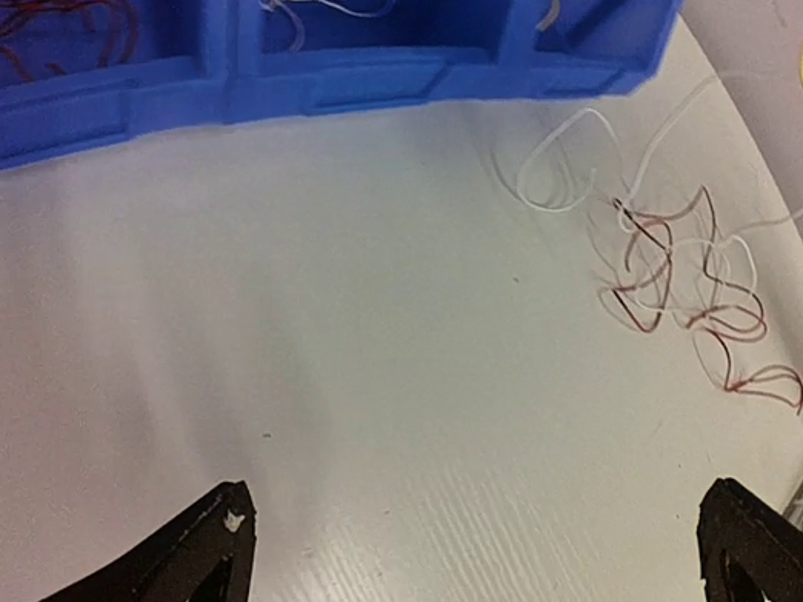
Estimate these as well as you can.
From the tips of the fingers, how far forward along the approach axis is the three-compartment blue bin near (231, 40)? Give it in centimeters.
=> 13.0 centimetres.
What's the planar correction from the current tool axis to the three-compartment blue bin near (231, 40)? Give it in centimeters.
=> 9.4 centimetres left; 8.6 centimetres up.
